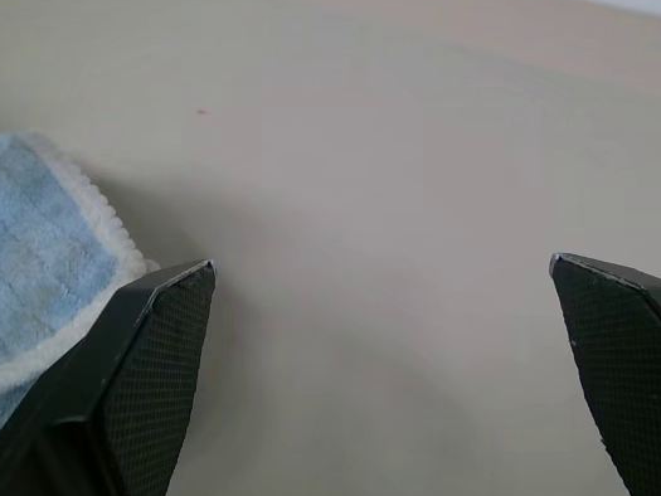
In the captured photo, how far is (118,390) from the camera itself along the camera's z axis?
2.43 inches

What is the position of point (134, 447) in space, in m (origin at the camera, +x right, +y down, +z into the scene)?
(-0.026, 0.026, 0.066)

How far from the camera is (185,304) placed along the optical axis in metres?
0.087

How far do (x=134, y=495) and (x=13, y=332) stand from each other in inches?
4.68

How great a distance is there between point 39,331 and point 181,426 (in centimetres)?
10.0

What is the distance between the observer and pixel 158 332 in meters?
0.073

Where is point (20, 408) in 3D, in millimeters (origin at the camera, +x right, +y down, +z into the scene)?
(-37, 19, 59)

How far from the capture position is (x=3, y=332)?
15.8 cm

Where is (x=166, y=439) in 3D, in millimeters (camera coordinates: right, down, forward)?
(-25, 29, 76)

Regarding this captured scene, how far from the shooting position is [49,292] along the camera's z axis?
167mm

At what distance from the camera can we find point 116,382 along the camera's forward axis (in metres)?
0.061

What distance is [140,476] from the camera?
0.220 ft

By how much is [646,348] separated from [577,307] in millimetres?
21

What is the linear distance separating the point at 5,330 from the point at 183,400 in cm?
10.8

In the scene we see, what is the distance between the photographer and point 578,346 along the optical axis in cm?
9.1

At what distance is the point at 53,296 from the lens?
0.165 meters
